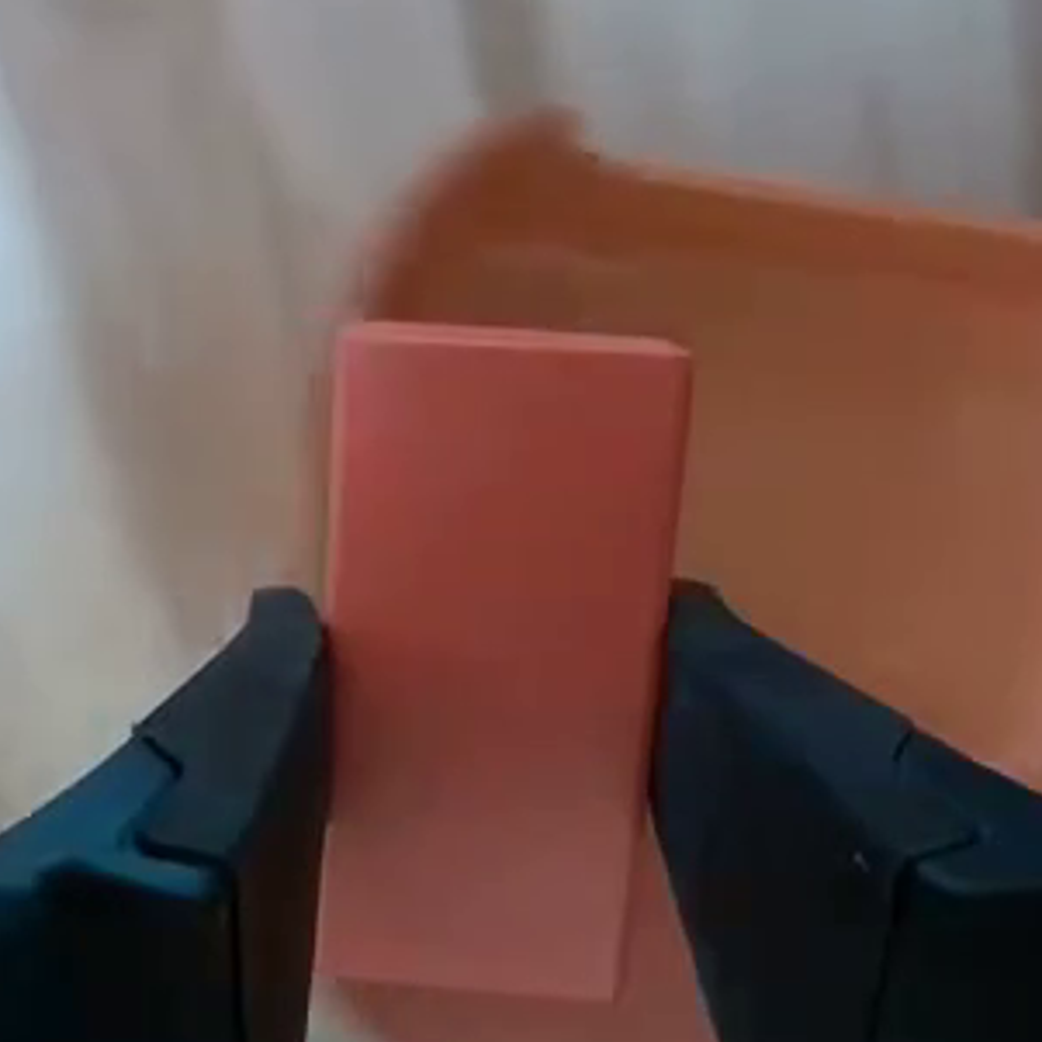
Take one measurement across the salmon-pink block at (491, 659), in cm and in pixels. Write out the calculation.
Physical size: about 6.0 cm
Edge pixels: (466, 990), (517, 331)
Size in pixels = sqrt((517 - 466)^2 + (990 - 331)^2) = 661 px
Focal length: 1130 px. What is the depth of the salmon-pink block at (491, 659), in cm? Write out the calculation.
Depth = focal length * physical size / size in pixels = 1130 * 6.0 / 661 = 10.3 cm
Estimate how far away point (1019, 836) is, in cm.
6.1
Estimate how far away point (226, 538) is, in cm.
22.5
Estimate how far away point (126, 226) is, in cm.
21.3
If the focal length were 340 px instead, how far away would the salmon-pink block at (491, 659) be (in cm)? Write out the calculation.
Depth = focal length * physical size / size in pixels = 340 * 6.0 / 661 = 3.1 cm
